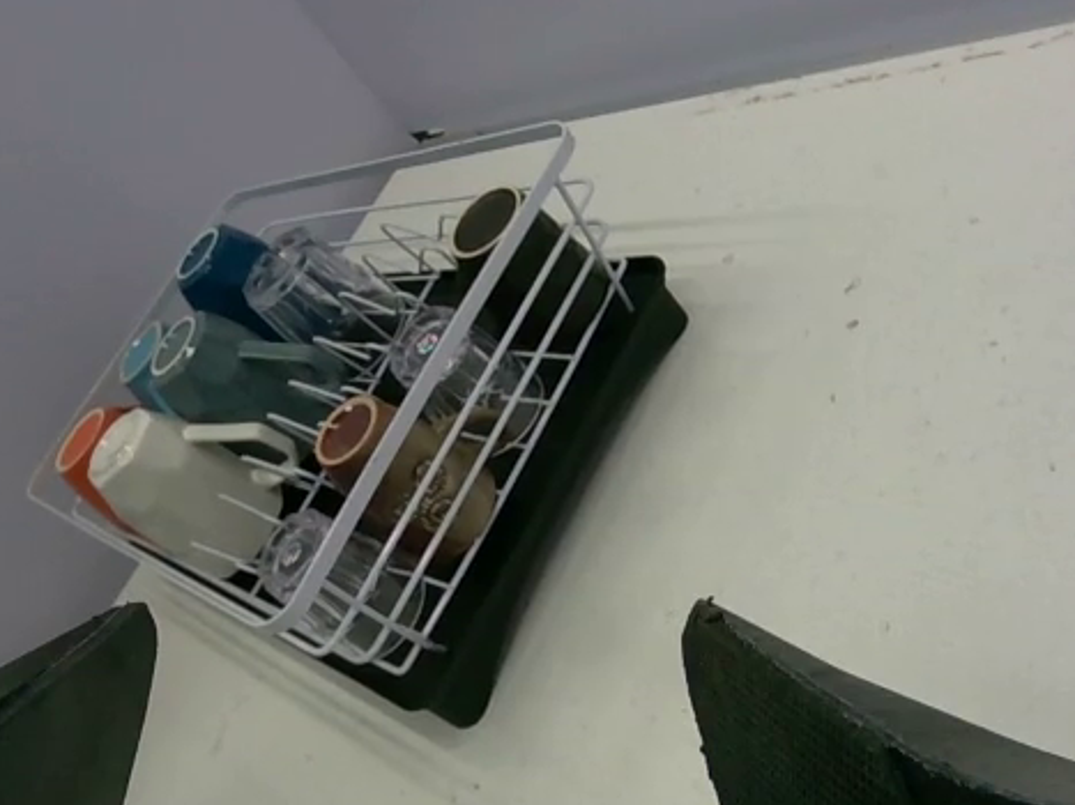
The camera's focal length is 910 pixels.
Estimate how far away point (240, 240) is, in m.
0.654
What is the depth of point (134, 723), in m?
0.136
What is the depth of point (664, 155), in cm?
64.8
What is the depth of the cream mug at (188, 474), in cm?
62.0
